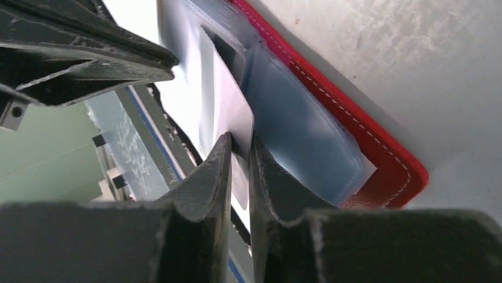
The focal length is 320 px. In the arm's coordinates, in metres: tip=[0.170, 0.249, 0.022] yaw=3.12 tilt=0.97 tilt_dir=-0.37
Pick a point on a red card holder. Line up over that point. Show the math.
Red card holder: at (396, 182)
Going straight down, the gripper lands at: (265, 128)
Offset right in the picture ≈ 0.066 m
Offset up in the picture ≈ 0.023 m (measured parallel to the ground, though from here the point appears below the landing spot)
Picture right, in the arm's axes = (cos(yaw), sin(yaw)) = (cos(3.12), sin(3.12)) = (-1.000, 0.022)
Picture up, in the arm's axes = (-sin(yaw), cos(yaw)) = (-0.022, -1.000)
Move = offset right · picture right + offset up · picture up = 0.066 · (-1.000, 0.022) + 0.023 · (-0.022, -1.000) = (-0.067, -0.022) m
Target = tip + move = (0.170, 0.249) + (-0.067, -0.022) = (0.103, 0.227) m
Length of the move = √((-0.067)² + (-0.022)²) = 0.071 m
Already lined up (within 0.02 m)? 0.071 ≥ 0.02, so no
